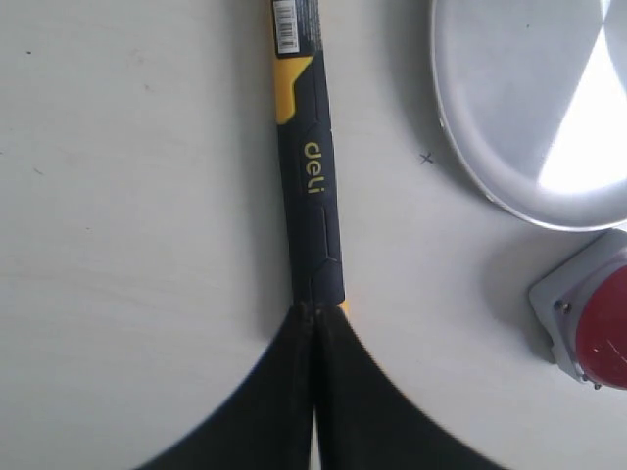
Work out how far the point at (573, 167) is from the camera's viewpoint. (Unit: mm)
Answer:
324 millimetres
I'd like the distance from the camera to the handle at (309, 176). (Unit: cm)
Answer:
24.8 centimetres
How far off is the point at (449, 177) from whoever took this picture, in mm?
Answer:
300 millimetres
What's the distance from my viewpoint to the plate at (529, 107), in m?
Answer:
0.301 metres
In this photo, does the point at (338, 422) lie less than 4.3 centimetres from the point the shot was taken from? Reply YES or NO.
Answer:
NO
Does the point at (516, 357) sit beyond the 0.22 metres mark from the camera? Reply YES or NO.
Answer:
YES
